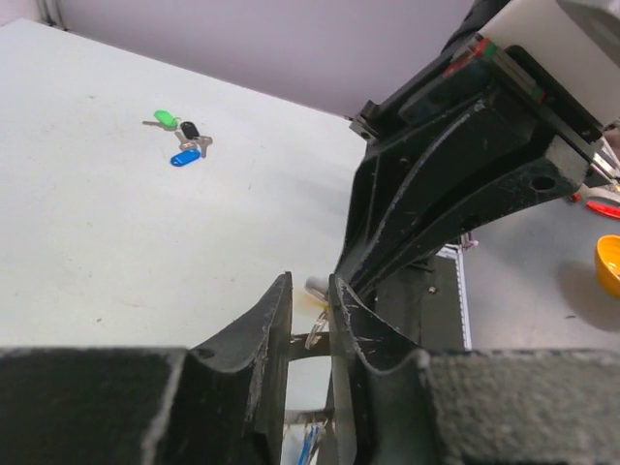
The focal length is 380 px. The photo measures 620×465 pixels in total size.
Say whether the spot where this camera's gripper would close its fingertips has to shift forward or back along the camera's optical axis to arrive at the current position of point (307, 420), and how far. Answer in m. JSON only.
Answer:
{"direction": "forward", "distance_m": 0.222}

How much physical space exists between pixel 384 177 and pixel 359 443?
0.15 m

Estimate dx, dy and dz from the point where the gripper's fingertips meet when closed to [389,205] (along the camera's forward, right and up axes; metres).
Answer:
(0.027, 0.038, 0.032)

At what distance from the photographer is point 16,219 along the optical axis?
1.445 ft

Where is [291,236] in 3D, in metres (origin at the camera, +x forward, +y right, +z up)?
(0.521, -0.031, -0.002)

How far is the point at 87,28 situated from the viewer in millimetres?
790

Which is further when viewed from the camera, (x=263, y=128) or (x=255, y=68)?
(x=255, y=68)

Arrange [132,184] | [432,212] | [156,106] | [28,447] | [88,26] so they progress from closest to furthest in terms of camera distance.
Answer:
1. [28,447]
2. [432,212]
3. [132,184]
4. [156,106]
5. [88,26]

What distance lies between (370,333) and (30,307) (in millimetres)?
421

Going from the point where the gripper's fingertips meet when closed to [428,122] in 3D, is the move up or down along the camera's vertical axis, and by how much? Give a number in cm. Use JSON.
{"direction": "up", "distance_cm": 6.6}

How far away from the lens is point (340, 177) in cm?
63.1

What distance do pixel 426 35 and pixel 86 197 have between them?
62.3 centimetres

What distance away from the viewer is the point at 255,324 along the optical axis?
0.306 feet

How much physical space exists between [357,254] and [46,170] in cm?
49.1

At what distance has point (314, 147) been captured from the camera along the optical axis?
668mm

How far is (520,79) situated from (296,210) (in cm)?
43.7

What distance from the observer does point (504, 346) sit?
0.48 metres

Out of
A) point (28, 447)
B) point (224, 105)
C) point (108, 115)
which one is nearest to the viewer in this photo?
point (28, 447)

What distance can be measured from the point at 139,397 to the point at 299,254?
1.553ft

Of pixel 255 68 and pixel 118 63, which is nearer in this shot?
pixel 118 63

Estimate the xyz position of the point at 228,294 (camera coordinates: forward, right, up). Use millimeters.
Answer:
(442, -99, -68)

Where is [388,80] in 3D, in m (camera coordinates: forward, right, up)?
(0.756, 0.151, 0.310)

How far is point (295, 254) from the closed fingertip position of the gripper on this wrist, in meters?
0.35

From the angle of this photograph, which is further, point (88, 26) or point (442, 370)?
point (88, 26)

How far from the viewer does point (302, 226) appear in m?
0.54

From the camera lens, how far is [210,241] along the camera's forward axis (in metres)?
0.48

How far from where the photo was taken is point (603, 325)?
54.4 centimetres
